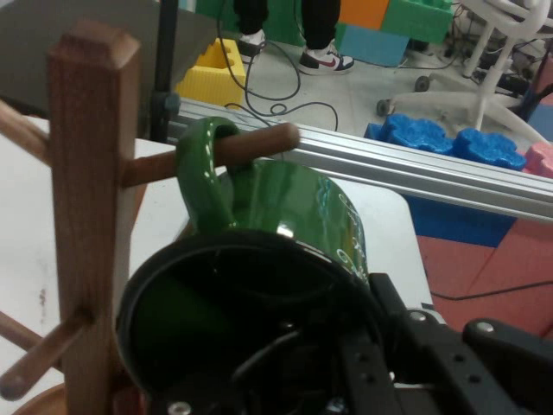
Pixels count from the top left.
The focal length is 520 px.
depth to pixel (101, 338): 22.8 cm.
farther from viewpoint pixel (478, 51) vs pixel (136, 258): Pixel (478, 51).
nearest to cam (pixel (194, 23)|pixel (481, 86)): Pixel (194, 23).
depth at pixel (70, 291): 21.0 cm.
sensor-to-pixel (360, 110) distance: 222.3 cm.
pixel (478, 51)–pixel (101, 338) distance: 281.5 cm.
